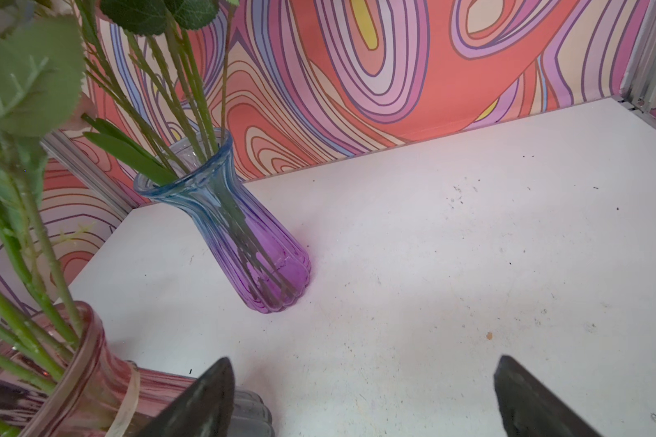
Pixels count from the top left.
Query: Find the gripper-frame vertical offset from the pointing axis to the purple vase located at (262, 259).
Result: Down: 107 millimetres.
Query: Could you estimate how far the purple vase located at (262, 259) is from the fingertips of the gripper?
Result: Roughly 266 millimetres.
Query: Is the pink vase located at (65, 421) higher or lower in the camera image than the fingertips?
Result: Lower.
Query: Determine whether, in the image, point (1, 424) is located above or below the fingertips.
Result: Below.
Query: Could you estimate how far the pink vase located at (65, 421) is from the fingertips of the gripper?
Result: Roughly 157 millimetres.
